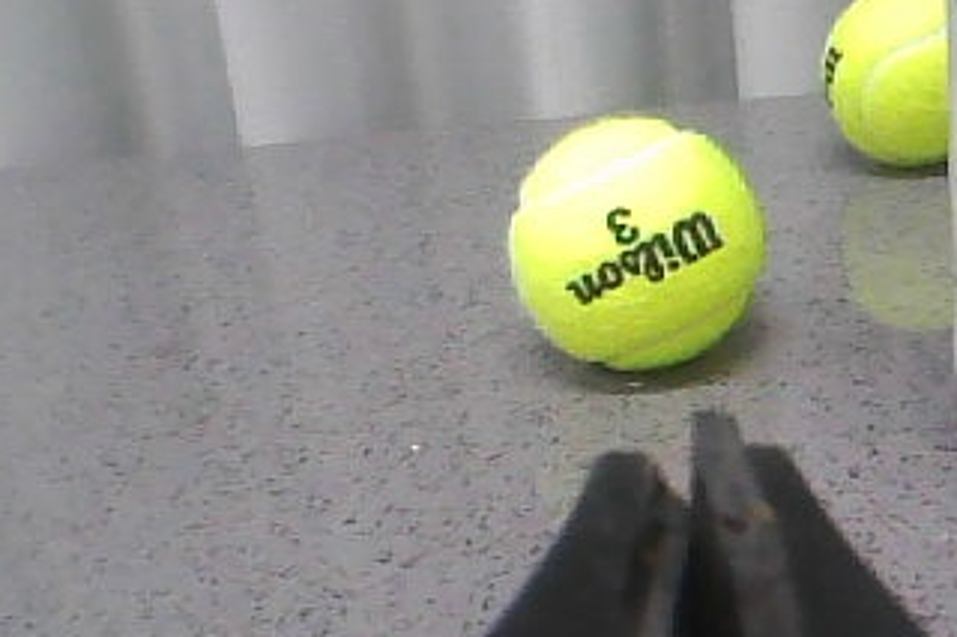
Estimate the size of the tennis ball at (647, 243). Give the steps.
True size ≈ 6.7 cm
Edges: (509, 243), (764, 243)
Size in pixels = 764 - 509 = 255 px
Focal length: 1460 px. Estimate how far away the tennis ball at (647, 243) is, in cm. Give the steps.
Depth = focal length × true size / size in pixels = 1460 × 6.7 / 255 = 38.4 cm
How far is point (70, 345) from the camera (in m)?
0.459
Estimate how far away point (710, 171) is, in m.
0.382
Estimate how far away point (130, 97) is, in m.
0.695
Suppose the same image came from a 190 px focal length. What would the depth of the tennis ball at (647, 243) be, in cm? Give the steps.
Depth = focal length × true size / size in pixels = 190 × 6.7 / 255 = 5.0 cm
